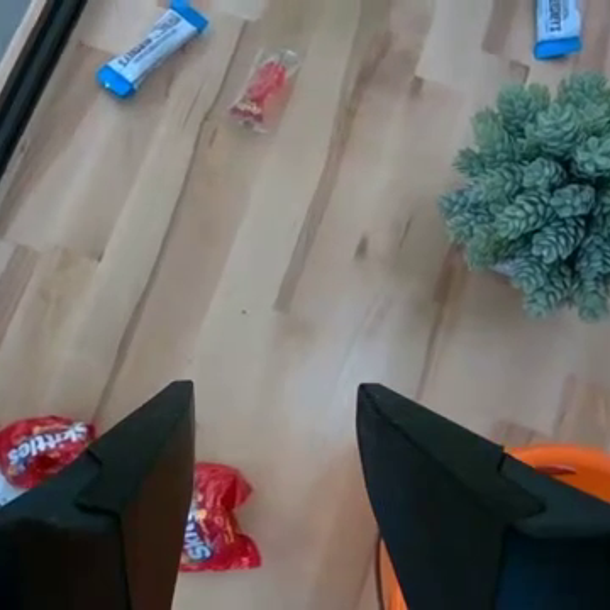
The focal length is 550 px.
**Question:** If the end effector wanted to touch the red candy packet located at column 217, row 548, how should it shift along each of its own axes? Tell me briefly.
**Answer:** Should be 18 mm to the left, 209 mm down and 183 mm forward.

**Question:** If the end effector wanted to touch the orange bucket located at column 605, row 475, how should it shift along each of its own axes? Tell me briefly.
**Answer:** Should be 172 mm to the right, 110 mm down and 124 mm forward.

